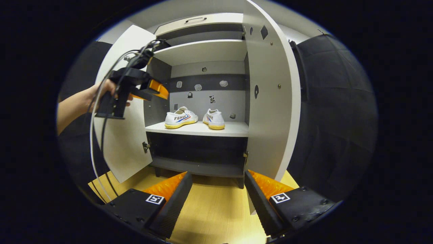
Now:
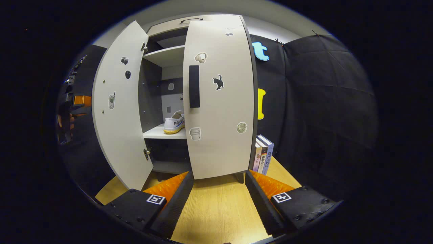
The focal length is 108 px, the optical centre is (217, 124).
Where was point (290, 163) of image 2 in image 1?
[299, 171]
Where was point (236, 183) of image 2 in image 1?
[236, 187]
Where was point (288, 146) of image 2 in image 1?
[299, 153]
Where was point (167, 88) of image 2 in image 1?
[175, 85]
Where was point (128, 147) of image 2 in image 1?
[127, 138]
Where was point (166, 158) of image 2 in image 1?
[167, 154]
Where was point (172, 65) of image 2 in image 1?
[181, 63]
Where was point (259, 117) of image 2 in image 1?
hidden
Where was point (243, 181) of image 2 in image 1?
[242, 186]
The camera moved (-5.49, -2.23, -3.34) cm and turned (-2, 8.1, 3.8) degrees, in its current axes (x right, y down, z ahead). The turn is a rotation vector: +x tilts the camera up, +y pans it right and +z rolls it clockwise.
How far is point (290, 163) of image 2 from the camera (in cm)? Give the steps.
Same point in image 1: (299, 171)
Lens distortion: too large to triangulate
Depth ≈ 89.1 cm
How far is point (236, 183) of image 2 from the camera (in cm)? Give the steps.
Same point in image 1: (236, 187)
Lens distortion: too large to triangulate
Depth ≈ 50.3 cm
